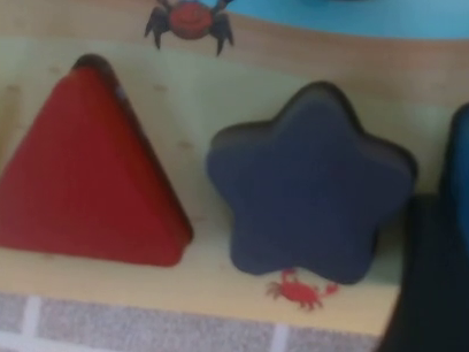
To shift the view from the red triangle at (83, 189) toward the star, should the camera pan left or right?
Answer: right
Which direction, left or right from the camera's perspective, does the star travel if someone pushes it directly away from the red triangle?
Answer: right
